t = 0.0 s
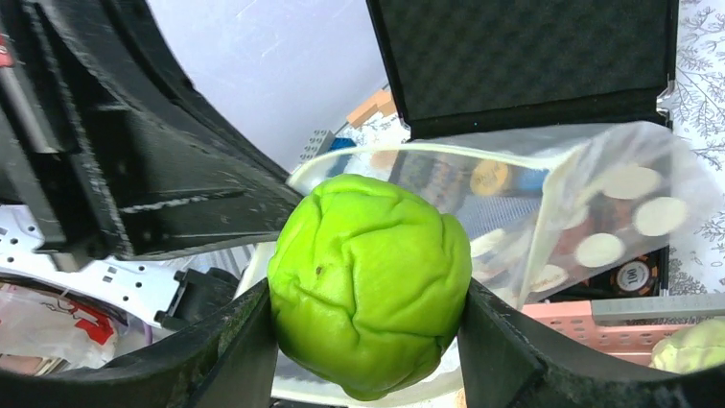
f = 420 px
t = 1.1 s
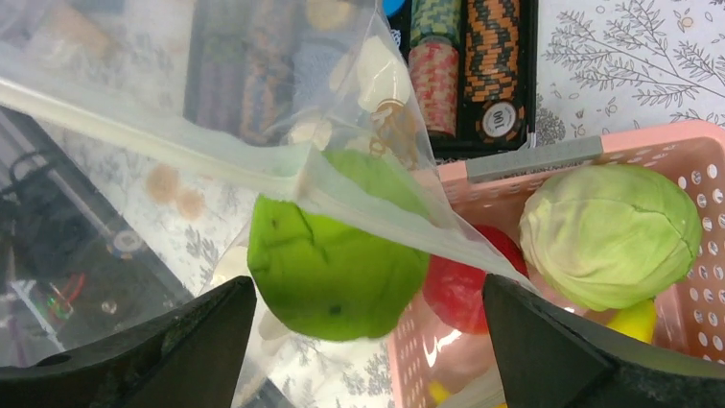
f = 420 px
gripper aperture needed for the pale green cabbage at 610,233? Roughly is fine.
9cm.
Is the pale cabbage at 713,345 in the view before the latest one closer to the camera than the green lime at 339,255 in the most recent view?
No.
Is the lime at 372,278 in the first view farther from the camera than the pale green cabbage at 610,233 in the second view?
No.
